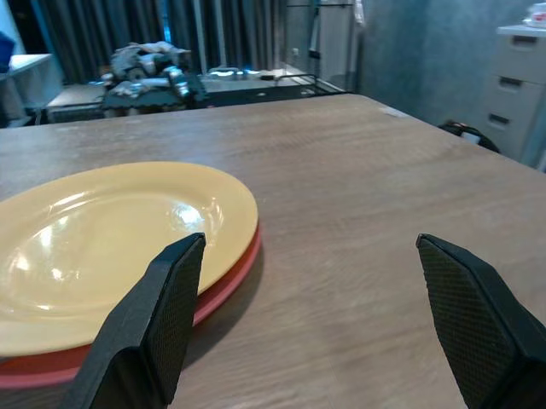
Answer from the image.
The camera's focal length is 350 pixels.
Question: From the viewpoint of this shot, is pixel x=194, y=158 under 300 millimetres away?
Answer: no

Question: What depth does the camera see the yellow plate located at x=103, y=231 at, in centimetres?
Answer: 26.2 centimetres

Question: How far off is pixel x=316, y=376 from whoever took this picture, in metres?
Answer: 0.164 metres

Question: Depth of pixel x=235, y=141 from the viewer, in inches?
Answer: 18.3 inches

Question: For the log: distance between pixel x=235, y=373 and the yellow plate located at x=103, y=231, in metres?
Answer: 0.159 metres

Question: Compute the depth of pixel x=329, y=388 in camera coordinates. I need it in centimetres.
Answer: 15.8 centimetres

